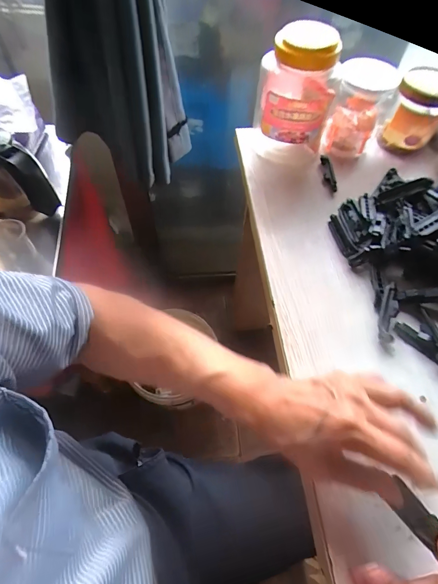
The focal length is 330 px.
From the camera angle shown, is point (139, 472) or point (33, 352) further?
point (139, 472)

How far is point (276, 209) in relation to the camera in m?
0.488

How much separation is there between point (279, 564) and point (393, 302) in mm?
426

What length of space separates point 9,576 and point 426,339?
41.3cm

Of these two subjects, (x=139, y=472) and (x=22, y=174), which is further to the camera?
(x=22, y=174)

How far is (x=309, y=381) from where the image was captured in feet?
1.011

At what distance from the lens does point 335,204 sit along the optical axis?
0.500m

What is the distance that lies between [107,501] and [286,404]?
209 millimetres

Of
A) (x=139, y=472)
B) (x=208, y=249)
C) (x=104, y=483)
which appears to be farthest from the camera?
(x=208, y=249)

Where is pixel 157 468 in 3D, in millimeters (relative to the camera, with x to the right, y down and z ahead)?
(-81, 232, 434)

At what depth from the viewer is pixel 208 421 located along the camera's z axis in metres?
1.018

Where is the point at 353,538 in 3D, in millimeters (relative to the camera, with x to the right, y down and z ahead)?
(120, 219, 293)

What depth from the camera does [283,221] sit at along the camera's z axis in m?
0.478

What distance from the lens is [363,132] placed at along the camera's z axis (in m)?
0.517

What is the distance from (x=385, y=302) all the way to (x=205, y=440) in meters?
0.802

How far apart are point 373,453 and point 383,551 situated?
0.382 ft

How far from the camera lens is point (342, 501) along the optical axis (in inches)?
12.00

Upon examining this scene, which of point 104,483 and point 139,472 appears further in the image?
point 139,472

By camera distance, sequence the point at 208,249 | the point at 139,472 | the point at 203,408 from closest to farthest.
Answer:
the point at 139,472, the point at 203,408, the point at 208,249

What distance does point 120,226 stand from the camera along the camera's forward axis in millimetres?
1315

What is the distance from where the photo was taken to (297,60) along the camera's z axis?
0.442 metres

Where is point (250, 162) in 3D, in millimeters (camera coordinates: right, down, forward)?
(52, -214, 546)

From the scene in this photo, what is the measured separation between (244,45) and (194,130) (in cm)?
35.2
